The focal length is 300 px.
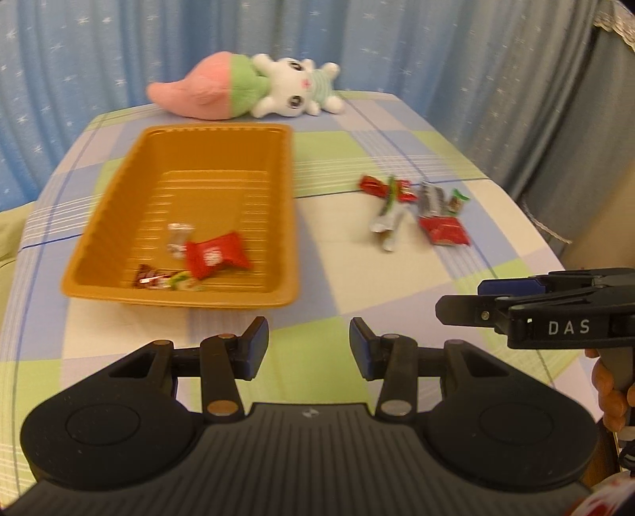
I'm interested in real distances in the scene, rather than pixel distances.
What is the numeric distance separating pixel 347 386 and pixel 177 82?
22.54 inches

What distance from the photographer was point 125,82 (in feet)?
1.757

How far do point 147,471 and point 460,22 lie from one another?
1.076m

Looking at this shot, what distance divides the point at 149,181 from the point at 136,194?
0.037m

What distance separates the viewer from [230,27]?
1.844ft

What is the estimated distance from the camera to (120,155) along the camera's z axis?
0.417 m

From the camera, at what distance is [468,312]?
6.12 inches

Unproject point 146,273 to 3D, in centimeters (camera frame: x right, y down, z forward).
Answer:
(-16.6, 2.2, 26.8)

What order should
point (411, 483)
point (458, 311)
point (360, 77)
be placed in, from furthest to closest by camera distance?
point (360, 77) → point (458, 311) → point (411, 483)

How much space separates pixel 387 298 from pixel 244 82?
0.420 metres

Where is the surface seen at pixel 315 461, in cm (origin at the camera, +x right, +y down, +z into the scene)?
(0.1, 3.9, 4.5)

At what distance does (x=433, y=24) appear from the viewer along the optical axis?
0.640 m

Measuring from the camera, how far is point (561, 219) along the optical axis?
3.163 feet

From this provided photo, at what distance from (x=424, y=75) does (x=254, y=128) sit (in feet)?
2.444

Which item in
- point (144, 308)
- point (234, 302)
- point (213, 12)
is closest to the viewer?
point (234, 302)

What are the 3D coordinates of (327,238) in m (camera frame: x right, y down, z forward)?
(0.020, -0.015, 0.342)

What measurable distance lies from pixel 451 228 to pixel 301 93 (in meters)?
0.364

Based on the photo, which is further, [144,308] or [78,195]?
[78,195]

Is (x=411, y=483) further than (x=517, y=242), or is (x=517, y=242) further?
(x=517, y=242)

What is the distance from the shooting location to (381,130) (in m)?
0.538

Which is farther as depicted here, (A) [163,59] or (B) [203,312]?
(A) [163,59]

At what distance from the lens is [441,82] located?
80.9 cm

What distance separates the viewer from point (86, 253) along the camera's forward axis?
220 mm
